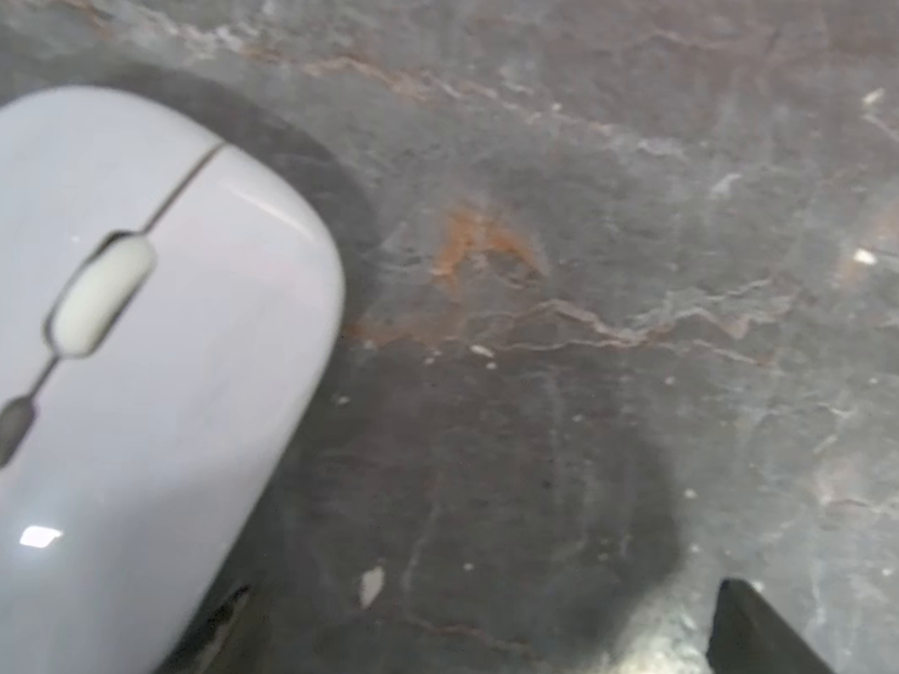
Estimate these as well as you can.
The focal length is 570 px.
Does the end effector have to travel left to line up with the pale lilac mouse? Yes or no?
yes
How far up or down in the gripper frame must the TCP shift to be aligned with the pale lilac mouse? No need to be exact.
up by 43 mm
